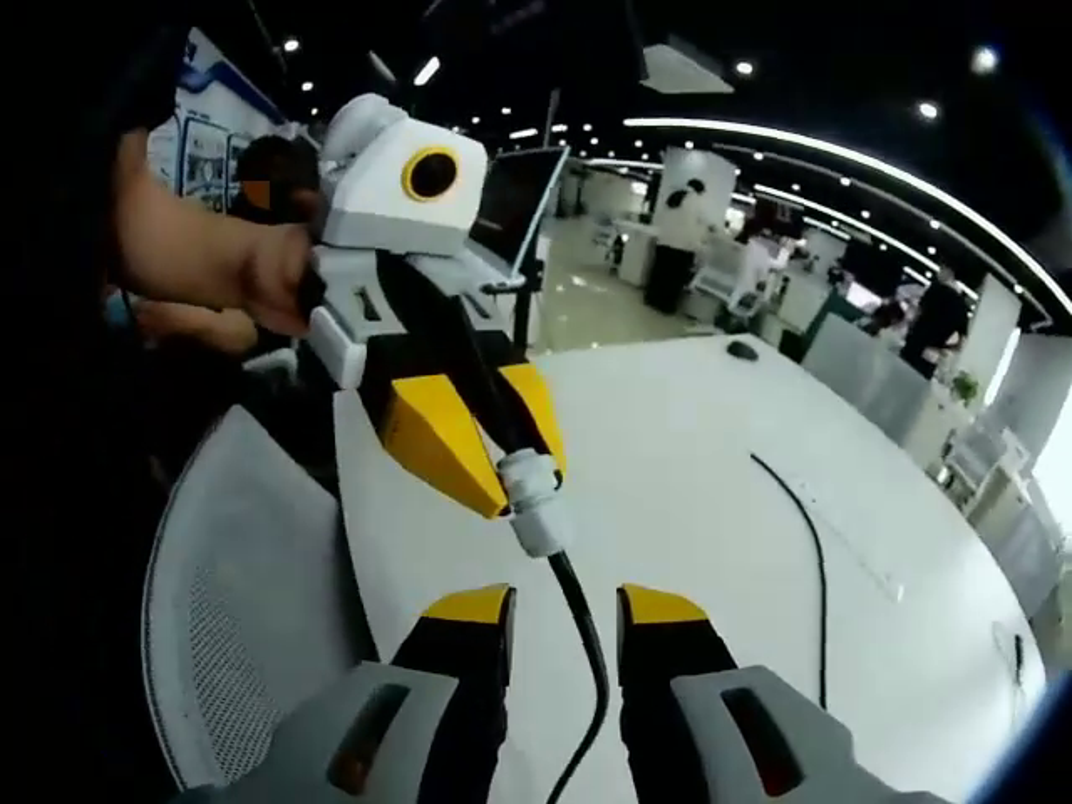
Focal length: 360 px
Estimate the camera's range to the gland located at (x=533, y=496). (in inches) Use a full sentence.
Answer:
The gland located at (x=533, y=496) appears at a camera distance of 4.1 inches.
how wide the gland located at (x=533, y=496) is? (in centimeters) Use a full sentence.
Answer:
In reality, the gland located at (x=533, y=496) is 1.6 centimeters wide.
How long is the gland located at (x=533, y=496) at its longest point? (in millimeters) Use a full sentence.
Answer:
The true length of the gland located at (x=533, y=496), not its pixel size, is 33 millimeters.
